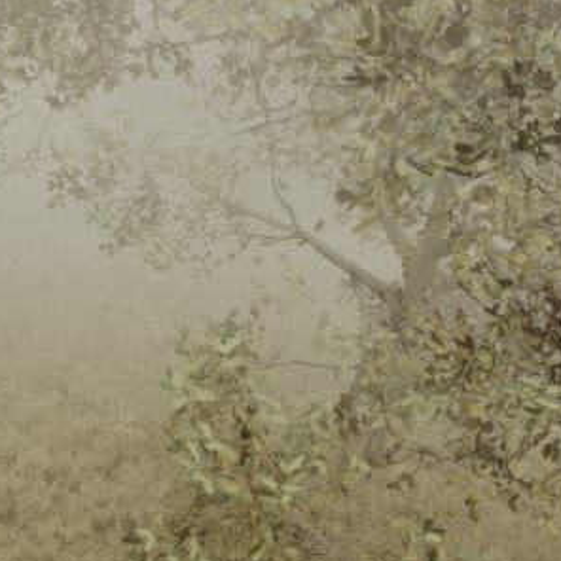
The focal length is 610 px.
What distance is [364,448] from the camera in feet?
34.4

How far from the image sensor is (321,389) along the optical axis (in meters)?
12.9

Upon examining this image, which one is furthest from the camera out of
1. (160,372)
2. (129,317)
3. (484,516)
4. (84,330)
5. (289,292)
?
(289,292)

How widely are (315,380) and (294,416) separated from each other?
179 cm

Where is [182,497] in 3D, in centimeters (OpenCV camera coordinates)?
(-140, 314, 827)

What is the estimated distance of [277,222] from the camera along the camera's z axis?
29.7 feet

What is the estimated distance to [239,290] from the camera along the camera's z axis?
60.4ft

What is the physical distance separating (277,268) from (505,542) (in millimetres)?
14731

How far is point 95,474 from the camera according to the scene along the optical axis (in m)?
8.43

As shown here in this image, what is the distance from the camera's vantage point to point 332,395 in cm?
1267

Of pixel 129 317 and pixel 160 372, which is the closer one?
pixel 160 372

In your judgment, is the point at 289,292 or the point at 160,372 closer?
the point at 160,372

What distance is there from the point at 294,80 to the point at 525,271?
236cm

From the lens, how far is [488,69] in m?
4.68

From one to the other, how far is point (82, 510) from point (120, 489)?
70 centimetres

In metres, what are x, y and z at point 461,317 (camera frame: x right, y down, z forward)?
(1.56, 0.36, 5.24)

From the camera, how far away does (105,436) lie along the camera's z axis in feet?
29.5

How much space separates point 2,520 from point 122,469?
1812 mm

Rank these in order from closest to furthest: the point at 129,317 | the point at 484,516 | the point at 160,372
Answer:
the point at 484,516 < the point at 160,372 < the point at 129,317

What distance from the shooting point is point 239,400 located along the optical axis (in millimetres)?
5672

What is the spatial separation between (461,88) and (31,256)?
16331 millimetres

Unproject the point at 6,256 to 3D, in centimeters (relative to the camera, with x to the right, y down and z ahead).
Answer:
(-833, -53, 1889)

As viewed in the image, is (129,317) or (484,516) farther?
(129,317)
